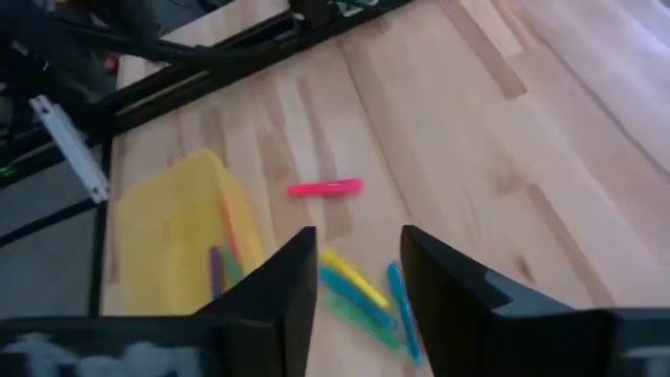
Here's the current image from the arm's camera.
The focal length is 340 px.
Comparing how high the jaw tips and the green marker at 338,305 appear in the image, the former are higher.
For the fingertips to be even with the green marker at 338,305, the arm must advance 162 millimetres.
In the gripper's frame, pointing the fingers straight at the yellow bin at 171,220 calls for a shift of 212 millimetres left and 132 millimetres down.
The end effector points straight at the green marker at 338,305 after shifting 6 millimetres left and 160 millimetres down.
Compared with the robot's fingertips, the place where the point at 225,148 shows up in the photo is higher.
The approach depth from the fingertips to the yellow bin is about 282 millimetres.
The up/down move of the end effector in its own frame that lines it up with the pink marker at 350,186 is 73 millimetres down.
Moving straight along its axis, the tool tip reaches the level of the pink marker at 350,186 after 244 millimetres.
